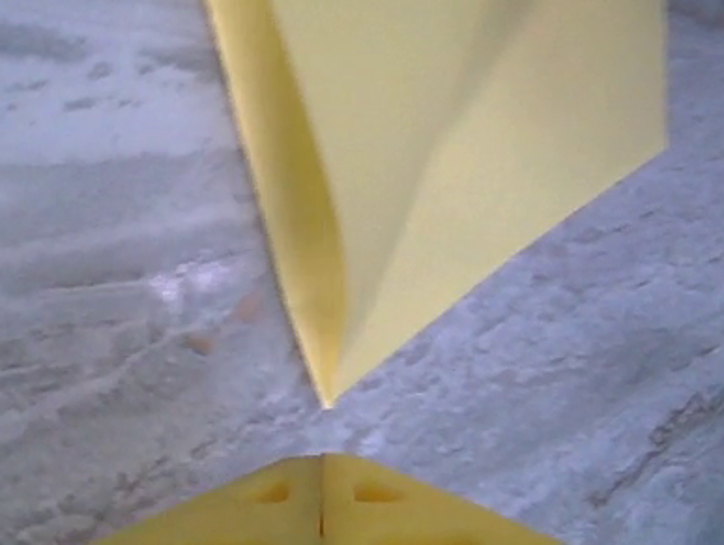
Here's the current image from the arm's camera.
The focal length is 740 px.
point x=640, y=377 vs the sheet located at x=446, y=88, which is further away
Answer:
Point x=640, y=377.
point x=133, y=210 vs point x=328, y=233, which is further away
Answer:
Point x=328, y=233.
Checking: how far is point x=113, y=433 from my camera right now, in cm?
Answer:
9.0 cm.
